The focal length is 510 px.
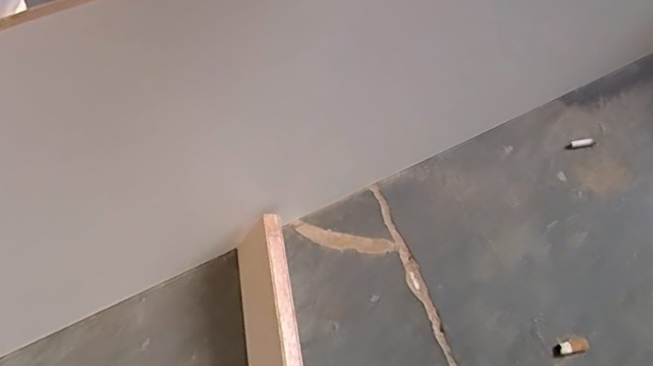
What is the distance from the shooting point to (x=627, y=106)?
61.0cm

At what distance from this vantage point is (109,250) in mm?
552

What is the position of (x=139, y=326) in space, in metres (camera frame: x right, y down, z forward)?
(-0.188, 0.143, 0.557)

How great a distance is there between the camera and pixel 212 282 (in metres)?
0.567

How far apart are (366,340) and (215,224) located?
197 mm

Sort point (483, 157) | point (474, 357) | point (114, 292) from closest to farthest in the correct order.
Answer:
point (474, 357)
point (114, 292)
point (483, 157)

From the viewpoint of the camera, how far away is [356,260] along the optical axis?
22.15 inches

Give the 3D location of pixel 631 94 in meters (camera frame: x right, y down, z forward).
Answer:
(0.395, -0.115, 0.615)

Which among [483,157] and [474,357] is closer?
[474,357]

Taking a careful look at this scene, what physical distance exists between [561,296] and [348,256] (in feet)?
0.736

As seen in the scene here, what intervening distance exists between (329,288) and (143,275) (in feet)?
0.626

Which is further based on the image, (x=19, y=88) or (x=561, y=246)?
(x=19, y=88)

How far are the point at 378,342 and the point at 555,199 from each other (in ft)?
0.833

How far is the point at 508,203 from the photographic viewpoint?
1.867 feet

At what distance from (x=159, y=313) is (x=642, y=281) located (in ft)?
1.635

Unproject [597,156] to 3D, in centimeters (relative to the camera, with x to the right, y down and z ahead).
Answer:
(32.3, -3.2, 57.7)

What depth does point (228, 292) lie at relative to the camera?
55.8 cm

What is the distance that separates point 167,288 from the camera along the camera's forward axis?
1.872ft

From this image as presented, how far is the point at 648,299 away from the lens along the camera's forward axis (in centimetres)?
49.5

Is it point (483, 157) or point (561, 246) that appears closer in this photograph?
point (561, 246)

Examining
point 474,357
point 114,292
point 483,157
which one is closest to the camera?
point 474,357

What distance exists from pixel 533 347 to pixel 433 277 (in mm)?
116

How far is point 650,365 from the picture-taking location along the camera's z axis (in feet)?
1.525
